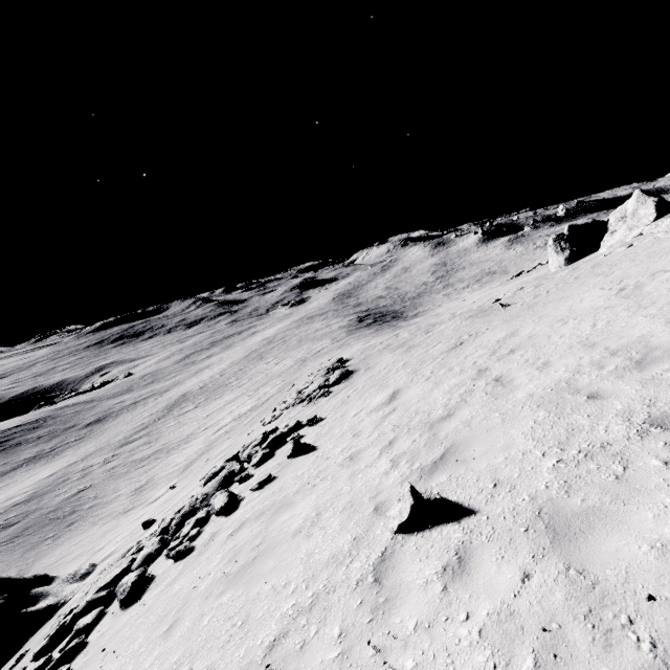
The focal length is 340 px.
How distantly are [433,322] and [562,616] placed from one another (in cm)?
2454

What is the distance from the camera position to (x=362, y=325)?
4706cm

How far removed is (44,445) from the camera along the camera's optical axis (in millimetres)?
45719

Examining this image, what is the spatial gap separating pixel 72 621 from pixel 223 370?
4458 centimetres

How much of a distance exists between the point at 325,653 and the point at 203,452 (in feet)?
73.8

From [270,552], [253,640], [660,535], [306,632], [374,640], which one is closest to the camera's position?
[660,535]

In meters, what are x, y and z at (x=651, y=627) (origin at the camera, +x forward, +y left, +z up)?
(2.54, -2.40, -2.22)

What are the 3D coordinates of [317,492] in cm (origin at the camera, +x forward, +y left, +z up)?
(774, 40, -364)

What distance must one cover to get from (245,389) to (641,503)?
35.5 m

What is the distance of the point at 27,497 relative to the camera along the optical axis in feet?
87.0

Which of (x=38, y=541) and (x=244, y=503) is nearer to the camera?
(x=244, y=503)

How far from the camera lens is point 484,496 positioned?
15.7 ft

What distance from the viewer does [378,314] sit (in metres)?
57.2

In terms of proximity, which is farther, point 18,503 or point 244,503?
point 18,503

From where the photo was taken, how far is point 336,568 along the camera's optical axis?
196 inches

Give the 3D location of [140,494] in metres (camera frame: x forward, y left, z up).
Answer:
(21.53, 12.48, -10.26)

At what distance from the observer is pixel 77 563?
52.8 feet

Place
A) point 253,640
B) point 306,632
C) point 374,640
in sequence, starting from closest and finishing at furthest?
point 374,640
point 306,632
point 253,640

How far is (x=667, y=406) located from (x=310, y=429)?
10659mm

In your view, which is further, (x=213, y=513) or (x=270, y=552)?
(x=213, y=513)

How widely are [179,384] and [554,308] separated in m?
57.5

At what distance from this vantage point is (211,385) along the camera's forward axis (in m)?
45.3

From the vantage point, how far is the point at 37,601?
12586 millimetres
